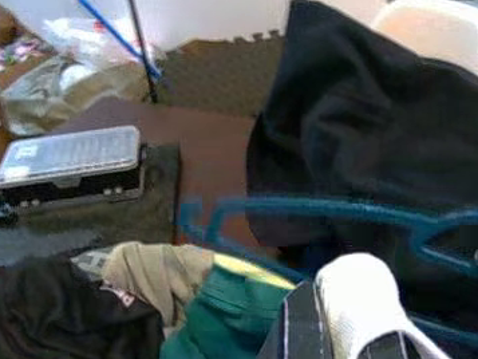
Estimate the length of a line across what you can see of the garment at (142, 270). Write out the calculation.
True size ~ 7.0 cm
Endpoints: (110, 255), (193, 296)
Size in the image = sqrt((193 - 110)**2 + (296 - 255)**2) = 93 px
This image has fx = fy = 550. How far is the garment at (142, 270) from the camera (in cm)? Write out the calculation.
Distance = focal length * true size / size in the image = 550 * 7.0 / 93 = 41.4 cm
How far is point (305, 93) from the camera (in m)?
0.452
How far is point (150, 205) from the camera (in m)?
0.611
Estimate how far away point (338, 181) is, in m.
0.423
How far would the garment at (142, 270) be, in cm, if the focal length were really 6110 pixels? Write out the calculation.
Distance = focal length * true size / size in the image = 6110 * 7.0 / 93 = 459.9 cm
